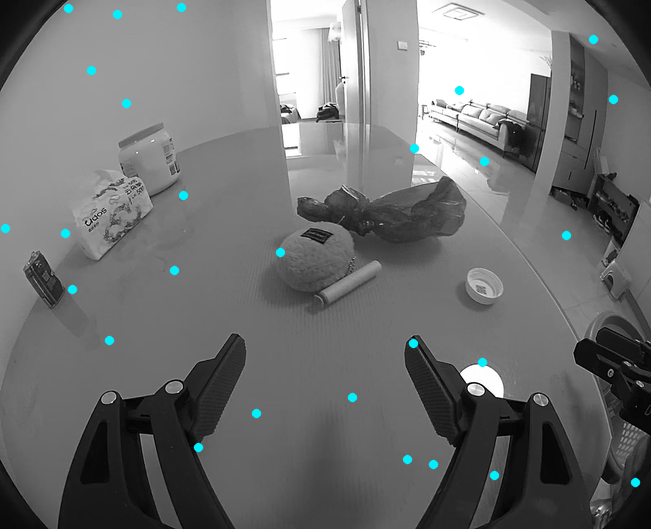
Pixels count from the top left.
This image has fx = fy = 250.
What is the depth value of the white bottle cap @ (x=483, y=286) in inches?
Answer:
Approx. 8 in.
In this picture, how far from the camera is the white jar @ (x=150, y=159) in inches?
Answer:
Approx. 16 in.
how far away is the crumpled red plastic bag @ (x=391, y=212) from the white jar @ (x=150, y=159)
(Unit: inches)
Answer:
Approx. 20 in.
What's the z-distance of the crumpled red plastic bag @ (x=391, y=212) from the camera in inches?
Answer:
Approx. 10 in.
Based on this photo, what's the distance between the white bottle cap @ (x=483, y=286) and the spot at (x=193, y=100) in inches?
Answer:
Approx. 60 in.
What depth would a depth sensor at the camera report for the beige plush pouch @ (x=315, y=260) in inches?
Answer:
Approx. 8 in.
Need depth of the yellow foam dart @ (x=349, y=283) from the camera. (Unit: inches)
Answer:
Approx. 9 in.
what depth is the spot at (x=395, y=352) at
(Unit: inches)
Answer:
Approx. 7 in.
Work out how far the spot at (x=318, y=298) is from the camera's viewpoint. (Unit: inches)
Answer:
Approx. 8 in.
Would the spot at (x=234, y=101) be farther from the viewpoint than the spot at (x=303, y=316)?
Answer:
Yes.
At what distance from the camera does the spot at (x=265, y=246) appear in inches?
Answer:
Approx. 11 in.
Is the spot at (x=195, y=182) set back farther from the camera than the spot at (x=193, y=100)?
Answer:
No.
